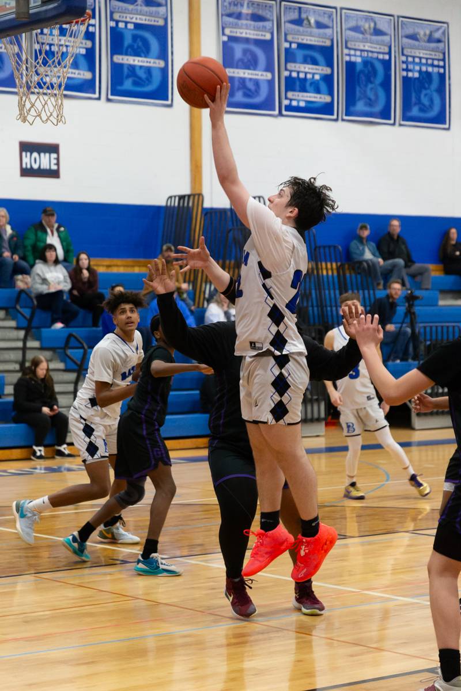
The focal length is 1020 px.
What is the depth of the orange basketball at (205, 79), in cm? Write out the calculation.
Endpoints: (202, 56), (202, 109)
Actual span ≈ 23.5 cm
Span in pixels = 109 − 56 = 53 px
Distance from the camera = focal length × actual span ÷ span in pixels = 1020 × 23.5 ÷ 53 = 452.3 cm
